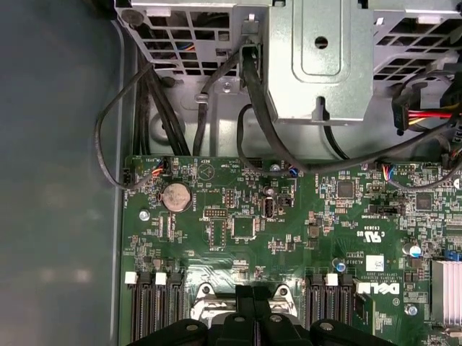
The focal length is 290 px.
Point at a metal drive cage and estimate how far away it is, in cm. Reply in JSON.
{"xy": [317, 58], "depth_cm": 12.8}
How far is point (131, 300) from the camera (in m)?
0.20
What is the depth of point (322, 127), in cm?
22.4
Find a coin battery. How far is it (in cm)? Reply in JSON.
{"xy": [176, 197], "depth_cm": 20.2}
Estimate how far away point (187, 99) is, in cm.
23.0
